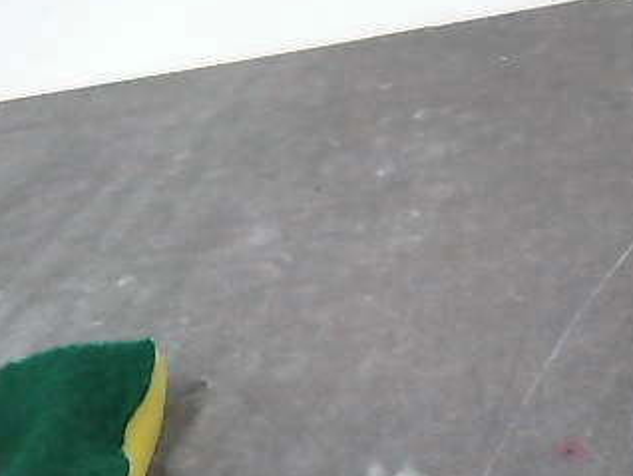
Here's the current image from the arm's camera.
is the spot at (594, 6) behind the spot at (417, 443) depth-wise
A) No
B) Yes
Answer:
B
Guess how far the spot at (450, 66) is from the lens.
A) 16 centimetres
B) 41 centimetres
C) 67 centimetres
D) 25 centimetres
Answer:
C
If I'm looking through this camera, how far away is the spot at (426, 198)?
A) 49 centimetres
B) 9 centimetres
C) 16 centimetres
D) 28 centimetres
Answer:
A
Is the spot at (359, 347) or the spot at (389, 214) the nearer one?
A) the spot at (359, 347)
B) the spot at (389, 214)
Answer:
A
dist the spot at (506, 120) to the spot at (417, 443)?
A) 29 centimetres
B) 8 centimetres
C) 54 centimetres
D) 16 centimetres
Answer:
A
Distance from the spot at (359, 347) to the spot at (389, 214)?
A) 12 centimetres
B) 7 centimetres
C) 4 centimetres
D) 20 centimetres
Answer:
A
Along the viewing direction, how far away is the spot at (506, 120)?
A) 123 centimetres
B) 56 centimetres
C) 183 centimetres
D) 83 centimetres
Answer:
B
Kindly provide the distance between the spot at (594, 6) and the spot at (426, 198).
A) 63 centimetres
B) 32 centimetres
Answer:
B
